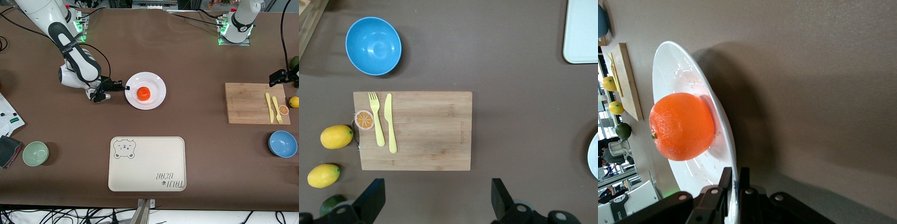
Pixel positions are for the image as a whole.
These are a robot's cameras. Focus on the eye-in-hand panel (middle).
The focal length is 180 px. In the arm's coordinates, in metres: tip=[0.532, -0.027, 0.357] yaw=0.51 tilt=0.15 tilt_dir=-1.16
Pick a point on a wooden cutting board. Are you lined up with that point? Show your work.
Wooden cutting board: at (413, 130)
Where the gripper would land: (447, 106)
Error right in the image ≈ -0.101 m
Error up in the image ≈ -0.067 m
Image right, in the arm's axes = (cos(yaw), sin(yaw)) = (cos(0.51), sin(0.51)) = (0.873, 0.488)
Image up, in the arm's axes = (-sin(yaw), cos(yaw)) = (-0.488, 0.873)
Move = error right × image right + error up × image up = -0.101 × (0.873, 0.488) + (-0.067) × (-0.488, 0.873) = (-0.055, -0.108) m
Goal = tip + move = (0.532, -0.027) + (-0.055, -0.108) = (0.477, -0.135) m
Distance to move = √((-0.055)² + (-0.108)²) = 0.121 m
Lined up (within 0.02 m)? 0.121 ≥ 0.02, so no
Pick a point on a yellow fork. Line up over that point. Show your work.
Yellow fork: at (377, 119)
Where the gripper would land: (447, 106)
Error right in the image ≈ -0.198 m
Error up in the image ≈ -0.031 m
Image right, in the arm's axes = (cos(yaw), sin(yaw)) = (cos(0.51), sin(0.51)) = (0.873, 0.488)
Image up, in the arm's axes = (-sin(yaw), cos(yaw)) = (-0.488, 0.873)
Move = error right × image right + error up × image up = -0.198 × (0.873, 0.488) + (-0.031) × (-0.488, 0.873) = (-0.158, -0.124) m
Goal = tip + move = (0.532, -0.027) + (-0.158, -0.124) = (0.374, -0.151) m
Distance to move = √((-0.158)² + (-0.124)²) = 0.201 m
Lined up already (within 0.02 m)? 0.201 ≥ 0.02, so no
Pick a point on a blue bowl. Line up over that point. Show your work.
Blue bowl: at (373, 46)
Where the gripper would land: (447, 106)
Error right in the image ≈ -0.190 m
Error up in the image ≈ 0.165 m
Image right, in the arm's axes = (cos(yaw), sin(yaw)) = (cos(0.51), sin(0.51)) = (0.873, 0.488)
Image up, in the arm's axes = (-sin(yaw), cos(yaw)) = (-0.488, 0.873)
Move = error right × image right + error up × image up = -0.190 × (0.873, 0.488) + 0.165 × (-0.488, 0.873) = (-0.246, 0.051) m
Goal = tip + move = (0.532, -0.027) + (-0.246, 0.051) = (0.286, 0.024) m
Distance to move = √((-0.246)² + 0.051²) = 0.251 m
Lined up already (within 0.02 m)? 0.251 ≥ 0.02, so no
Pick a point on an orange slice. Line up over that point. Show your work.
Orange slice: at (365, 120)
Where the gripper would land: (447, 106)
Error right in the image ≈ -0.234 m
Error up in the image ≈ -0.033 m
Image right, in the arm's axes = (cos(yaw), sin(yaw)) = (cos(0.51), sin(0.51)) = (0.873, 0.488)
Image up, in the arm's axes = (-sin(yaw), cos(yaw)) = (-0.488, 0.873)
Move = error right × image right + error up × image up = -0.234 × (0.873, 0.488) + (-0.033) × (-0.488, 0.873) = (-0.188, -0.143) m
Goal = tip + move = (0.532, -0.027) + (-0.188, -0.143) = (0.344, -0.170) m
Distance to move = √((-0.188)² + (-0.143)²) = 0.236 m
Lined up already (within 0.02 m)? 0.236 ≥ 0.02, so no
